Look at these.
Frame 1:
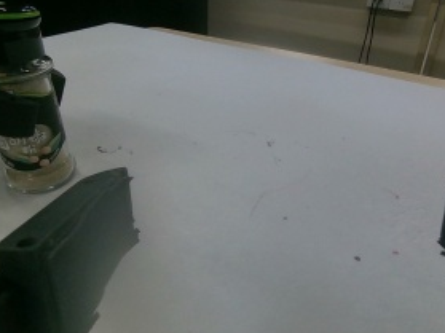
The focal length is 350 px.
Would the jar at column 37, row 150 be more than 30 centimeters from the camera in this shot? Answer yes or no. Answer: No.
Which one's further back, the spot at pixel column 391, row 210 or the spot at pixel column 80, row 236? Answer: The spot at pixel column 391, row 210.
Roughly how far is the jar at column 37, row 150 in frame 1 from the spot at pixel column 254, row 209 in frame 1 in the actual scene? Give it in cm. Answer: About 13.5 centimeters.
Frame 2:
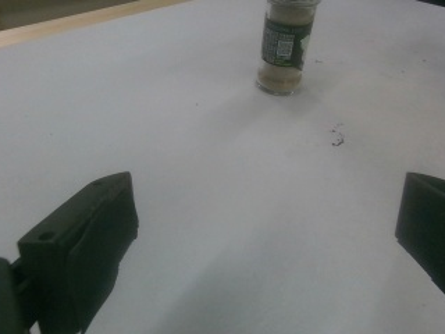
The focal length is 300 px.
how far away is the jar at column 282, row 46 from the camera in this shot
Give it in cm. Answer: About 22.9 centimeters.
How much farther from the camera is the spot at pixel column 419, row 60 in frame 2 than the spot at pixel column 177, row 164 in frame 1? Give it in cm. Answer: 6.8 centimeters.
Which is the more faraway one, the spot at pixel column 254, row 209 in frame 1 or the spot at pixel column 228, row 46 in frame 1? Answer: The spot at pixel column 228, row 46 in frame 1.
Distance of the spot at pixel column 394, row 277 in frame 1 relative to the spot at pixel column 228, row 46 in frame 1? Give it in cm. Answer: About 42.5 centimeters.
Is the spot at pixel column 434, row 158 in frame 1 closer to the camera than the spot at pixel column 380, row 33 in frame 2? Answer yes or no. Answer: Yes.
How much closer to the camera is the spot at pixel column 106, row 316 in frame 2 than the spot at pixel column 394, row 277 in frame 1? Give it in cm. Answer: 3.3 centimeters.
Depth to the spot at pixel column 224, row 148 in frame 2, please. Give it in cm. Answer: About 21.1 centimeters.
